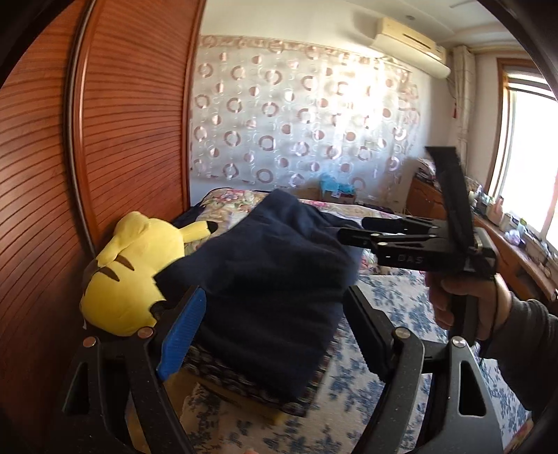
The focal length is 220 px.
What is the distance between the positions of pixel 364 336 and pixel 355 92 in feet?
6.635

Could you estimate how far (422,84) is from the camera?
1.310 metres

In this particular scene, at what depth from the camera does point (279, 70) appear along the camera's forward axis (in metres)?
1.410

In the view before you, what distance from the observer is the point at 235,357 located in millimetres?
142

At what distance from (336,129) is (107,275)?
1.896 meters

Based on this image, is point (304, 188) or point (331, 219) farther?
point (304, 188)

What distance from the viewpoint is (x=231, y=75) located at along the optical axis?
142.3 centimetres

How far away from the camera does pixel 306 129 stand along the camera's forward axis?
168.6cm

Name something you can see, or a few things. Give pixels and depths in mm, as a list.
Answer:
- blue-and-white flowered sheet (401, 307): 305 mm

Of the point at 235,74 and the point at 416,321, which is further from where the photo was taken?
the point at 235,74

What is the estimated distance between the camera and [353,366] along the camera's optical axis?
8.60 inches

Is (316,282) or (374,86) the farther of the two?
(374,86)

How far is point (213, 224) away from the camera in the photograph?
0.720 m

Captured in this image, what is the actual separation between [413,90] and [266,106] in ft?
4.733

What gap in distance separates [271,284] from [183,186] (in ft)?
3.287

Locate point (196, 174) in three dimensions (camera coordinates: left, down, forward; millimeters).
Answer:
(744, -602, 1915)

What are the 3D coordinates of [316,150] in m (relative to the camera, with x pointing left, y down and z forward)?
(-0.372, -0.767, 1.781)

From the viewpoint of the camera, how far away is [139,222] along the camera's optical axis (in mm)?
482
